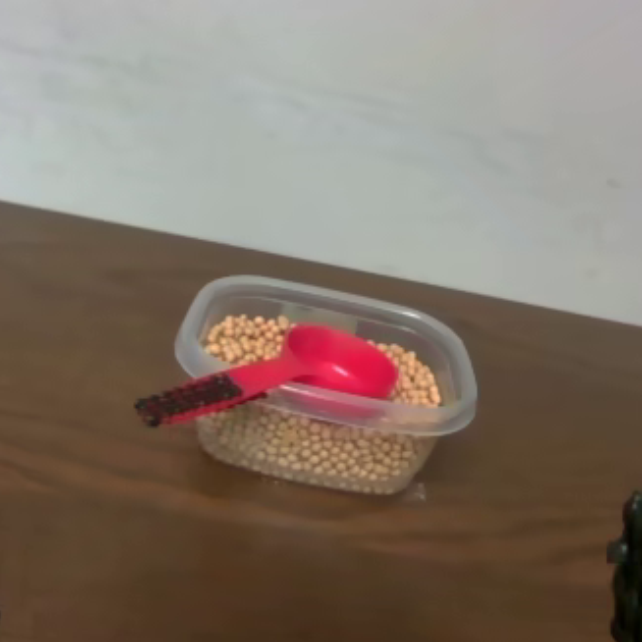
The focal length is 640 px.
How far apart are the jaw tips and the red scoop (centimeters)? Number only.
25.9
